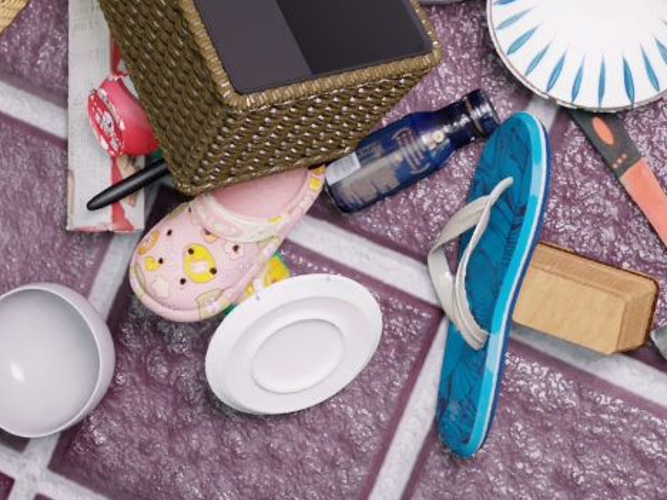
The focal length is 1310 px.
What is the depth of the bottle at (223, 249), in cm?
115.5
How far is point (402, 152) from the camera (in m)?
1.104
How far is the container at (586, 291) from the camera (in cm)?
107.4
